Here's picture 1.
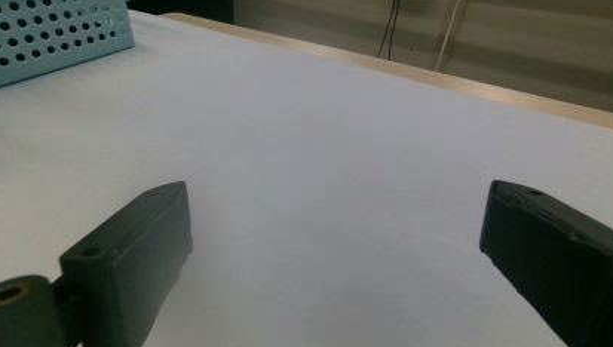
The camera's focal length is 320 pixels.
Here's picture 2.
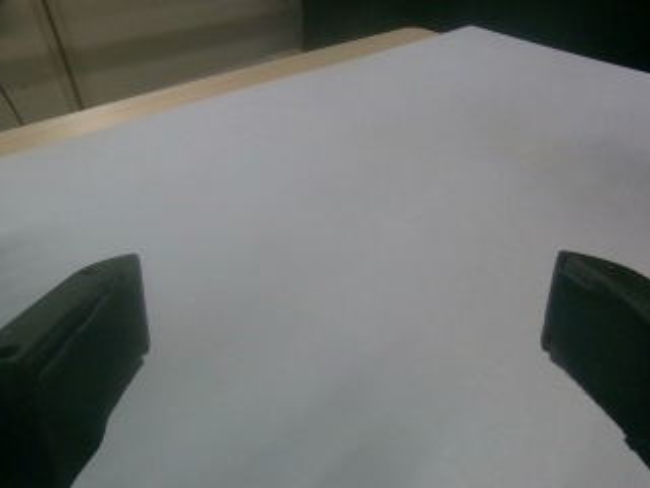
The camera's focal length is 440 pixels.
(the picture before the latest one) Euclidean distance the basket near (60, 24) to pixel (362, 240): 0.39 m
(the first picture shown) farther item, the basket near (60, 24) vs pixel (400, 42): pixel (400, 42)
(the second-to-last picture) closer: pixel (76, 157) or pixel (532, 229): pixel (532, 229)
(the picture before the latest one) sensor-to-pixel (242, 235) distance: 0.20 m
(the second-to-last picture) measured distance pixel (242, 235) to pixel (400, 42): 1.42 m
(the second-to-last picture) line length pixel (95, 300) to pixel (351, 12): 1.55 m
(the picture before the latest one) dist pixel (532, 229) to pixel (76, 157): 0.29 m
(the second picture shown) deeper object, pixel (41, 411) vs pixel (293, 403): pixel (293, 403)
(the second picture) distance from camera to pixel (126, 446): 0.17 m
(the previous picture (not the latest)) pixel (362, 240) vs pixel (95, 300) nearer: pixel (95, 300)
